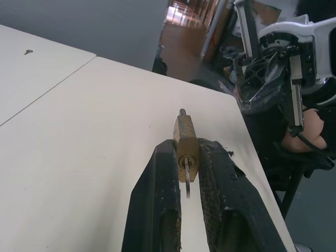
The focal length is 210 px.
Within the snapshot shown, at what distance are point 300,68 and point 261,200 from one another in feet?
0.466

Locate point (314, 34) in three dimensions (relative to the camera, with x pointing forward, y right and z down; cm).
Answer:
(16.6, 11.9, -7.6)

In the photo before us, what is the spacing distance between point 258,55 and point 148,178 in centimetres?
14.7

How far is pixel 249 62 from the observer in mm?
169

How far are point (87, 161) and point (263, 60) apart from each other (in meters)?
0.226

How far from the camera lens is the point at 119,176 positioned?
0.255 metres

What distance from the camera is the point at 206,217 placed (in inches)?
2.97

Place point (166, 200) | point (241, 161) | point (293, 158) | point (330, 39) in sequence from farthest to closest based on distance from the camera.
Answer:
point (293, 158)
point (241, 161)
point (330, 39)
point (166, 200)

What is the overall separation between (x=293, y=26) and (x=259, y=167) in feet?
0.820

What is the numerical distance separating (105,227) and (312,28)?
0.258m

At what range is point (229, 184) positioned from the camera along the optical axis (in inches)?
2.56

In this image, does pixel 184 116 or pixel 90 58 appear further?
pixel 90 58

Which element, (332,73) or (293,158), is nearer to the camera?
(332,73)

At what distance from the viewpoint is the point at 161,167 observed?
0.237ft

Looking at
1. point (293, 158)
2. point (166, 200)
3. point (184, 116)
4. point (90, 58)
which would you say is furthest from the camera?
point (293, 158)

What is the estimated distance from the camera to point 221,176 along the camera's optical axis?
67 mm

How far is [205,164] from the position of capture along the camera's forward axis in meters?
0.081

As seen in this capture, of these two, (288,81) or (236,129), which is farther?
(236,129)

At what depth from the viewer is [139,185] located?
2.75 inches

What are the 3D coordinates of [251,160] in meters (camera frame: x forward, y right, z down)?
(0.369, 0.149, 0.061)

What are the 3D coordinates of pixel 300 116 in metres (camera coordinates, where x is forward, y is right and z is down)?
(0.173, 0.112, -0.009)

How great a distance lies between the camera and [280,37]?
17.3cm

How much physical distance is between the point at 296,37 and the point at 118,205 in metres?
0.235
